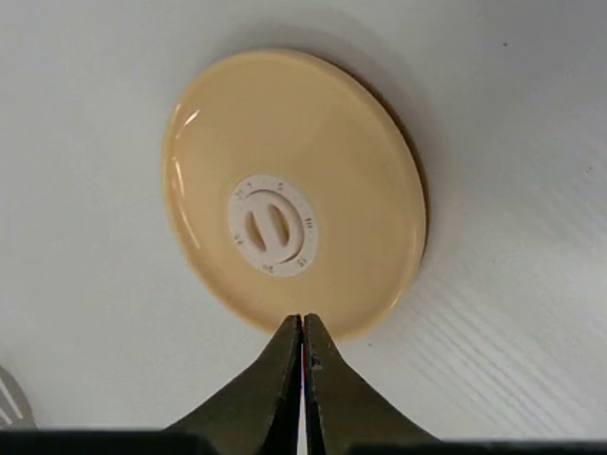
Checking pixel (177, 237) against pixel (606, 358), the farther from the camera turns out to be pixel (177, 237).
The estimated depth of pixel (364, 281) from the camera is 209 millimetres.
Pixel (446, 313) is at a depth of 206 millimetres.
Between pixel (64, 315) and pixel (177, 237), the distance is 157 millimetres.
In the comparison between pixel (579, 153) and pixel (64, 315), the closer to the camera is pixel (579, 153).
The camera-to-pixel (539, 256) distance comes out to 180 millimetres.
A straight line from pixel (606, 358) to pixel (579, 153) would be 70 millimetres long.
